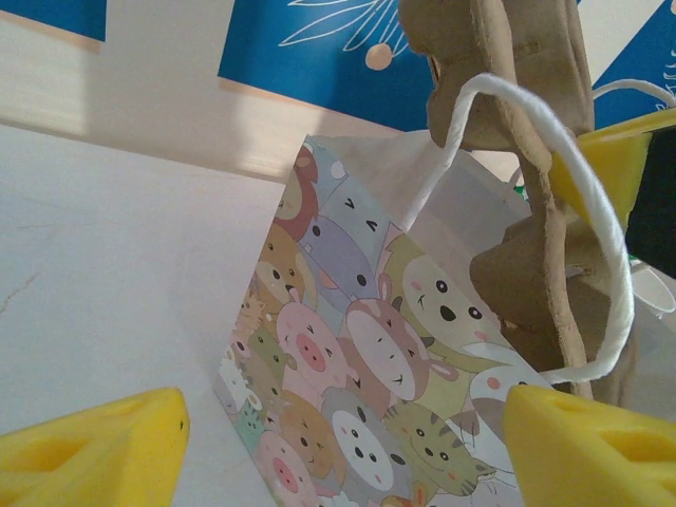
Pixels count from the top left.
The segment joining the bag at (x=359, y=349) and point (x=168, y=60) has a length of 444 millimeters.
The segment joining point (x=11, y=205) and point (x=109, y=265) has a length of 119 millimeters.
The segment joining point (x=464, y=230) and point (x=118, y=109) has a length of 467 millimeters.
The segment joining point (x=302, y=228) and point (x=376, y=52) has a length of 401 millimeters.
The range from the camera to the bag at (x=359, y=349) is 215 millimeters.
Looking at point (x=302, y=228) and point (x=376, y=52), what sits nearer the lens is point (x=302, y=228).
